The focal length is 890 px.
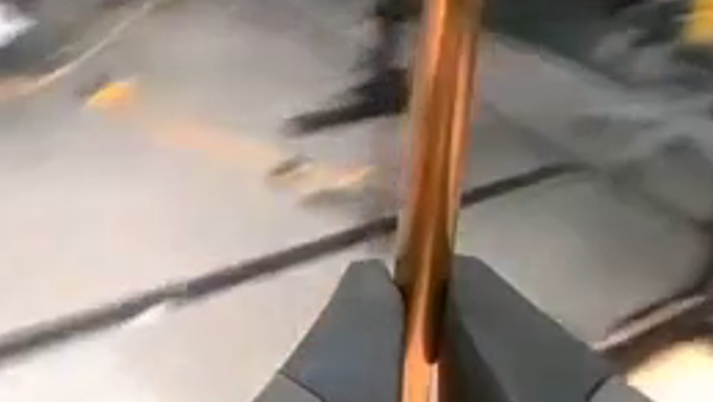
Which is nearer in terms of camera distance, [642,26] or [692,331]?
[692,331]

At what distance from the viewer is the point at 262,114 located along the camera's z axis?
129.11 inches

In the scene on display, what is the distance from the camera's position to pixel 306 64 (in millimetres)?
3804

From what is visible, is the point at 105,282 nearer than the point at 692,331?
No

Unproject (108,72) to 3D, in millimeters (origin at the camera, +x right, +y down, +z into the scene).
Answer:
(-972, -503, 3438)

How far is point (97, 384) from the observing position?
6.220ft

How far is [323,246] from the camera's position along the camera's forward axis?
8.242 ft

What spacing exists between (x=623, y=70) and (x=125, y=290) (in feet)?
6.903

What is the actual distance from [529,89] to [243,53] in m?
1.236

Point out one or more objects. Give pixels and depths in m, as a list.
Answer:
- gold utensil [444, 50]: 0.095 m
- slim shaft [408, 284]: 0.099 m

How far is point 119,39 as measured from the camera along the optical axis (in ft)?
12.378

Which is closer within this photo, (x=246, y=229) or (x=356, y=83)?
(x=246, y=229)

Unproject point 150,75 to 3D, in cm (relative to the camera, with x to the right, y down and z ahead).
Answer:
(-81.4, -49.5, 346.3)

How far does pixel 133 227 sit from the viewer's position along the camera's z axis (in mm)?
2469

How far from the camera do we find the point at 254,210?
2.639 m

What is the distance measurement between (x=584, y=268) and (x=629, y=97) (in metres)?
1.169

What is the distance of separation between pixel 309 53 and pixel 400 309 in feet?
12.902

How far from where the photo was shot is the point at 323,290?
2315mm
